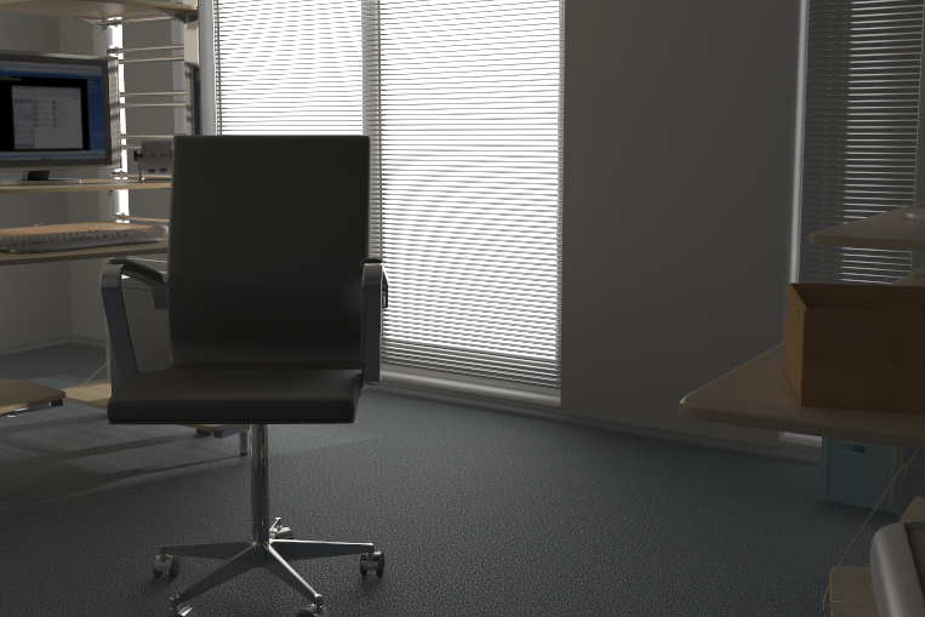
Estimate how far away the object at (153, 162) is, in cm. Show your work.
Opposite edges: (153, 138), (153, 179)
True size ≈ 13.8 cm
Size in the image = 179 − 138 = 41 px
Focal length ≈ 1080 px
Depth = focal length × true size ÷ size in the image = 1080 × 13.8 ÷ 41 = 363.5 cm
